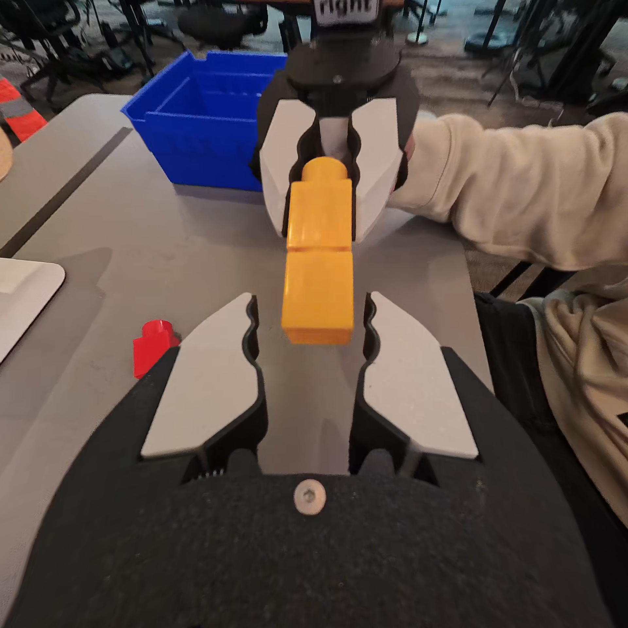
- How far away does the cream sleeve seen at (493, 183) sit from the point where this was shot? Reply in plain English.
- It's about 292 mm away.
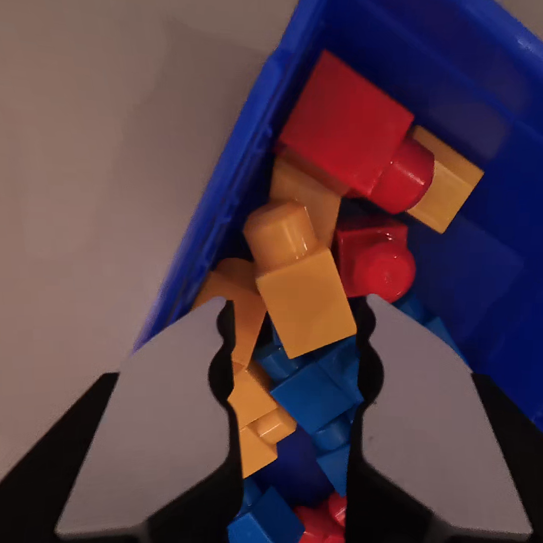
- How far away does the yellow block seen at (298, 281) sit from the point where this was shot? Reply in plain English.
- It's about 154 mm away.
